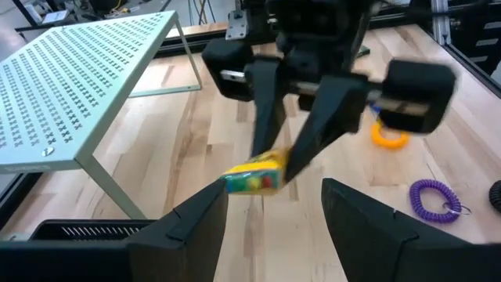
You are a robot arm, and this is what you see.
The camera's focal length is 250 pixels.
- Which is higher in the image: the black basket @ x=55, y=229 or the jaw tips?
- The jaw tips are higher in the image.
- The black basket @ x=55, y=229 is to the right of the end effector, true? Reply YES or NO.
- NO
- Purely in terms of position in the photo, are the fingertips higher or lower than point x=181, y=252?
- In the photo, the fingertips appear higher than point x=181, y=252.
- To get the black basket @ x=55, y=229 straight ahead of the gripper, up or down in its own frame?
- In the end effector's frame, pointing straight at the black basket @ x=55, y=229 requires the gripper to move down.
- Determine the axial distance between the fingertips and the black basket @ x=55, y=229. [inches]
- The approach-axis offset between the TCP and the black basket @ x=55, y=229 is 5.1 inches.
